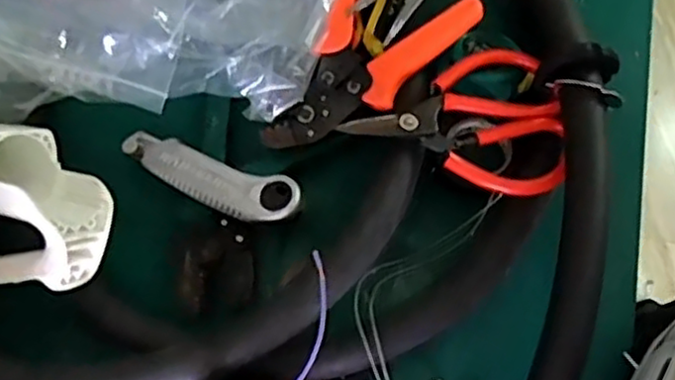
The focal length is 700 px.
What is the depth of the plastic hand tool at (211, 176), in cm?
51.6
